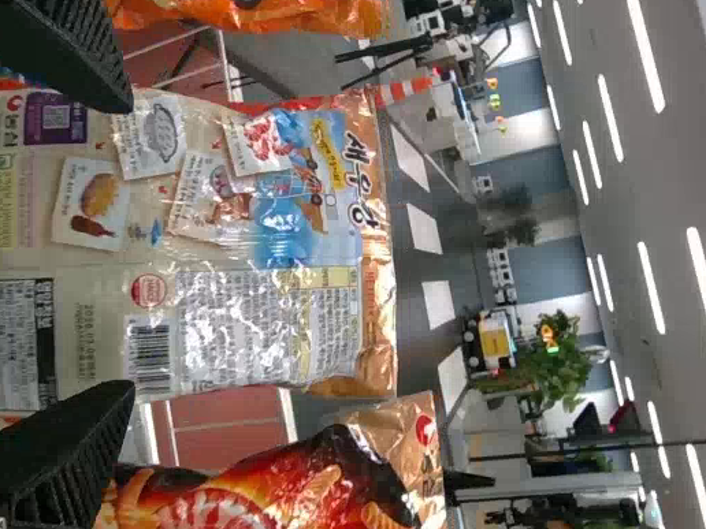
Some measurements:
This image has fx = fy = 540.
Depth estimate for the Saewookkang at <220, 227>, please. Report lengths in m. Roughly is fine.
0.25 m
How far is the spot at pixel <22, 26> from where the picture was taken in m? Roughly is fine.
0.12 m
